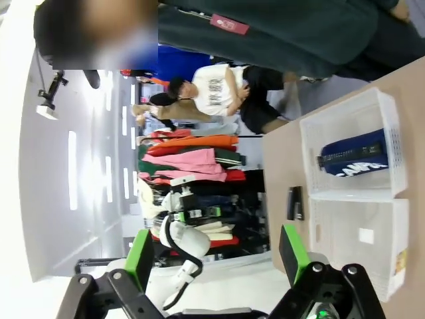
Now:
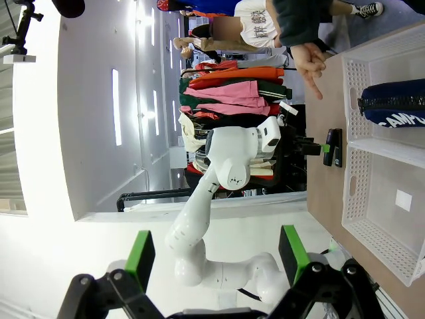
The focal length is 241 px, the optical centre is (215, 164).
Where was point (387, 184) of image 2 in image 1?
[349, 226]
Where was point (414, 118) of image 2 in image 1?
[368, 165]
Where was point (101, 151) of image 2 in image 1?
[57, 214]
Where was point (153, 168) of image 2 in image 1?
[105, 236]
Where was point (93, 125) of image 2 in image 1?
[50, 186]
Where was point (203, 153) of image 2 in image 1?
[161, 220]
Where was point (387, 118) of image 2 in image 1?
[343, 169]
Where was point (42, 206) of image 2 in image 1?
out of view
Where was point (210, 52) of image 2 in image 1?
[165, 120]
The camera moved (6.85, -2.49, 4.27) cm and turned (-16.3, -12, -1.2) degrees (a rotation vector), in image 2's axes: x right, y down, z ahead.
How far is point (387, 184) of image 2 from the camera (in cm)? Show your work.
Match in image 1: (349, 226)
Lens distortion: too large to triangulate
Estimated depth ≈ 45.0 cm
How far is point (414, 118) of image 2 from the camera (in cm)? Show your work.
Match in image 1: (368, 165)
Lens distortion: too large to triangulate
Estimated depth ≈ 29.8 cm
